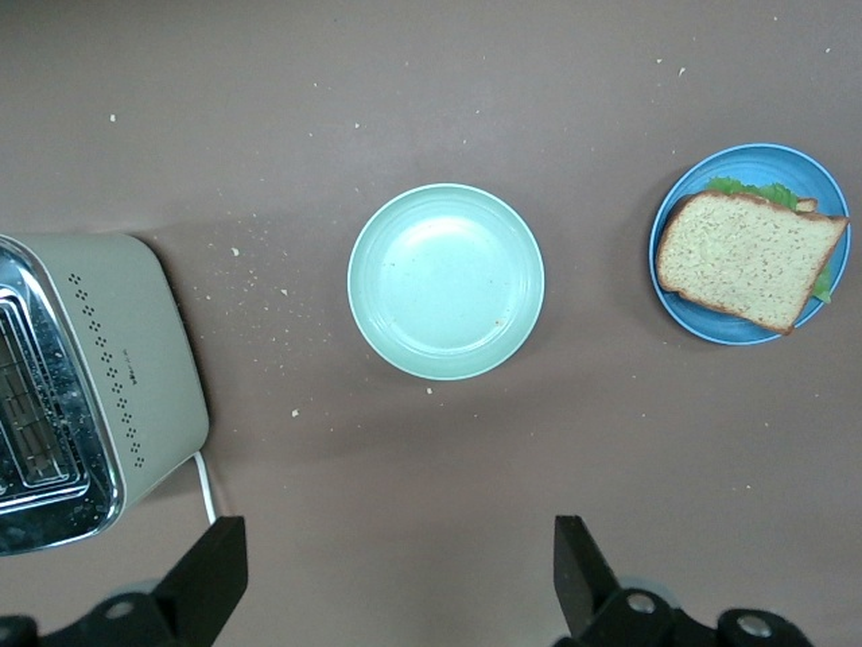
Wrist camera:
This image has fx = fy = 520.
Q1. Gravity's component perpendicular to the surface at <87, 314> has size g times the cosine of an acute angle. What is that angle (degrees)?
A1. 89 deg

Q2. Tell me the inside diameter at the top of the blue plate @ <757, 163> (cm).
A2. 18.9 cm

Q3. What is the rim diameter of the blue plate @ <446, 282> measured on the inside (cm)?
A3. 18.5 cm

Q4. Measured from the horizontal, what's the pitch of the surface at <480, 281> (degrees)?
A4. 2 deg

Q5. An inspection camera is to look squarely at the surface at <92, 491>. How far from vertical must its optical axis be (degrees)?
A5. 9 deg

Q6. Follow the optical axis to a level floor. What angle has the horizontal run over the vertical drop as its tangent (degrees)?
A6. 10 deg

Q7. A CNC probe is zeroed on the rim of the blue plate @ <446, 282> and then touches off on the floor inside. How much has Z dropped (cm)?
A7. 1.8 cm

